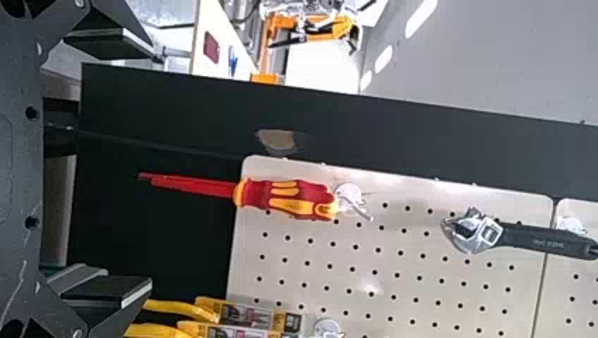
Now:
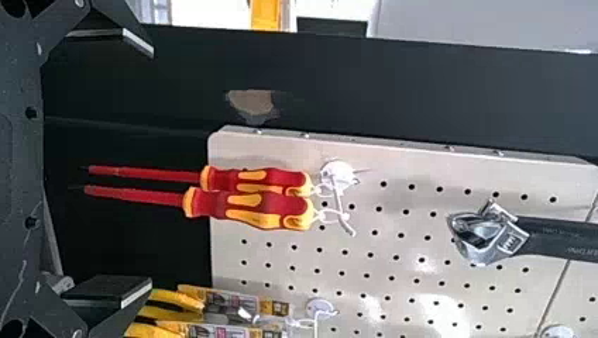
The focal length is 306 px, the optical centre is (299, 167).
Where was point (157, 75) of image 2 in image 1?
[202, 114]
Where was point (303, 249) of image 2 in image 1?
[315, 266]
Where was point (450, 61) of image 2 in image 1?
[430, 116]
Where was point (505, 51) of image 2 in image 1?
[468, 111]
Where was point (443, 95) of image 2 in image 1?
[426, 141]
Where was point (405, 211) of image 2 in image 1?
[403, 230]
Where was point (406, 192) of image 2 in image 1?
[404, 212]
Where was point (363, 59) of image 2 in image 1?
[366, 112]
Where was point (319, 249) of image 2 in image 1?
[329, 266]
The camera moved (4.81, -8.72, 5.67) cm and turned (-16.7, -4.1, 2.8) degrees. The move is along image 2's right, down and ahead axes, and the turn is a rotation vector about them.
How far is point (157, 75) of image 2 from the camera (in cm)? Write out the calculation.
In image 1: (202, 114)
Lens distortion: small
Without the rotation = (202, 114) rotated by (16.7, 4.1, -2.8) degrees = (213, 21)
Disparity in x = 213 − 157 = 56 px
Pixels from centre = 213 − 299 = -86 px
Depth = (focal length × move right − pixels from centre × move ahead) / disparity = (306 × 4.81 − (-86) × 5.67) / 56 = (1471.86 − (-487.62)) / 56 = 1959.48 / 56 = 35.0 cm
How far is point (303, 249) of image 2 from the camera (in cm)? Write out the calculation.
In image 1: (315, 266)
Lens distortion: small
Without the rotation = (315, 266) rotated by (16.7, 4.1, -2.8) degrees = (338, 173)
Disparity in y = 173 − 249 = -76 px
Pixels from centre = 173 − 167 = 6 px
Depth = (focal length × move down − pixels from centre × move ahead) / disparity = (306 × (-8.72) − 6 × 5.67) / (-76) = (-2668.32 − 34.02) / (-76) = -2702.34 / (-76) = 35.6 cm
